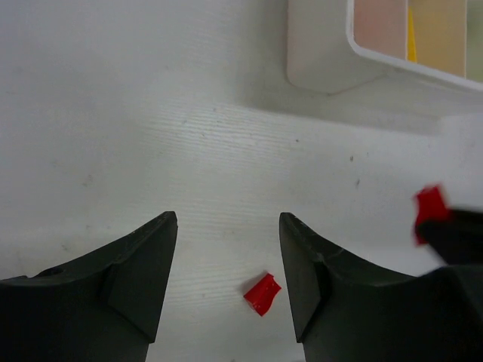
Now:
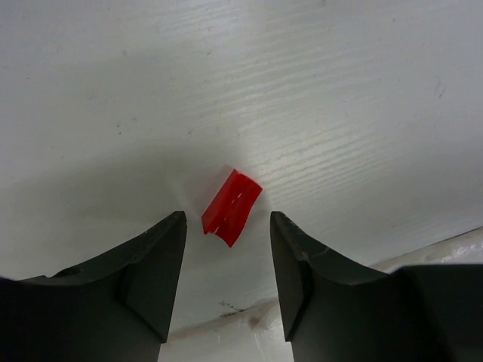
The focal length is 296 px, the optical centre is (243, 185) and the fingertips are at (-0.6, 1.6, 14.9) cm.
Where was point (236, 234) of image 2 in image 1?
[264, 310]
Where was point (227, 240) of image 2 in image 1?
[259, 312]
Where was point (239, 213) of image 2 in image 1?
[267, 297]
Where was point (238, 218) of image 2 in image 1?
[266, 300]
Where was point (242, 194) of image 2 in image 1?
[269, 287]
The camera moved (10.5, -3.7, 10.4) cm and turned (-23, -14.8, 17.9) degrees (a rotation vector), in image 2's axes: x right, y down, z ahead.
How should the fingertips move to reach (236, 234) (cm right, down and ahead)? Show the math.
Same point in image 1: (264, 310)
Lens distortion: small
Without the rotation = (264, 310) rotated by (23, 14.8, -17.9) degrees = (359, 165)
Disparity in x = 359 − 236 = 123 px
Pixels from centre = 359 − 243 = 116 px
Depth = (focal length × move right − pixels from centre × move ahead) / disparity = (296 × 10.5 − 116 × 10.4) / 123 = (3108 − 1206.4) / 123 = 1901.6 / 123 = 15.5 cm
Right of the camera = (x − centre x) × depth / focal length = (236 − 243) × 15.5 / 296 = -0.4 cm
Down from the camera = (y − centre y) × depth / focal length = (234 − 185) × 15.5 / 296 = 2.6 cm
Offset = (right, down, depth) − fingertips = (-0.4, 2.6, 15.5) − (-0.6, 1.6, 14.9) = (0.2, 1.0, 0.6) cm
Between the fingers? yes
